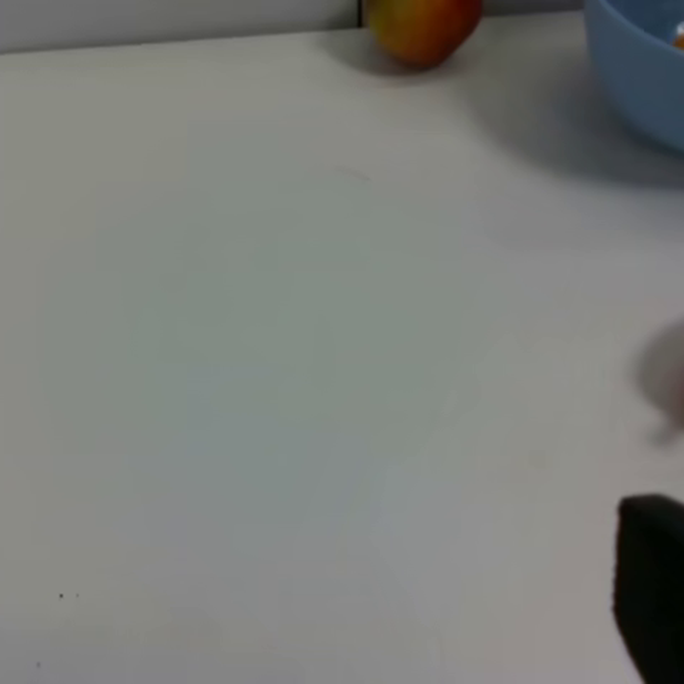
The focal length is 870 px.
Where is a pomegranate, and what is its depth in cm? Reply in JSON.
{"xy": [421, 24], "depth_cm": 55.0}
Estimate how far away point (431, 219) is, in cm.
49.2
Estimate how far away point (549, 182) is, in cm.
50.6
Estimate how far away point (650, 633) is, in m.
0.11
